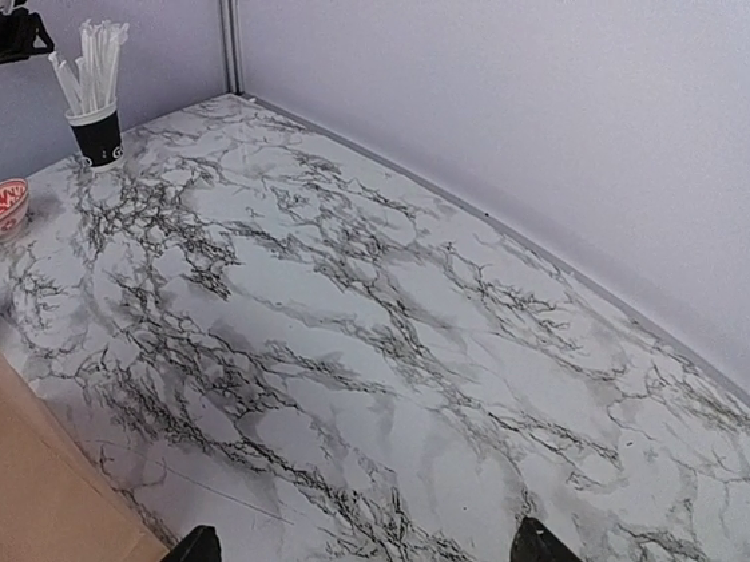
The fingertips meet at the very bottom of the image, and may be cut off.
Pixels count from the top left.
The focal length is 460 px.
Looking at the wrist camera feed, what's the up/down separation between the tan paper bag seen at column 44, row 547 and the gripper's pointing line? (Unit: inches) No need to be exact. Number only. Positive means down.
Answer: 4
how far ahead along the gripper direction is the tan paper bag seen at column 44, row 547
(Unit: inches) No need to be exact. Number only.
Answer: 2
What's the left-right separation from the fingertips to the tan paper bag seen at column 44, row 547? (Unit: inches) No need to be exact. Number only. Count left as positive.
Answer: 6
